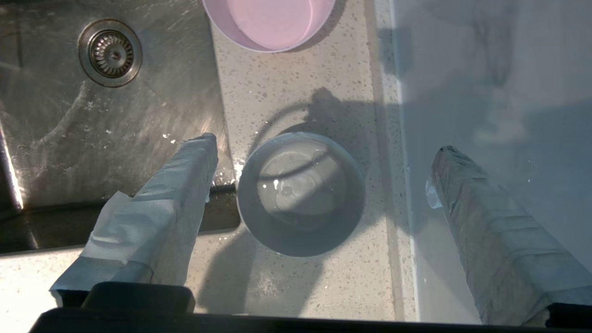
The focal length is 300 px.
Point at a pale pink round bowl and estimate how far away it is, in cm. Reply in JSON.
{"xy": [268, 26], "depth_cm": 30.1}
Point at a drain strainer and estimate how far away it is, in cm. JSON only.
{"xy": [109, 50], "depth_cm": 53.8}
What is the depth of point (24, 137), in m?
0.558
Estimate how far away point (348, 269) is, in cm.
33.3
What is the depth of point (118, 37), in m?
0.535
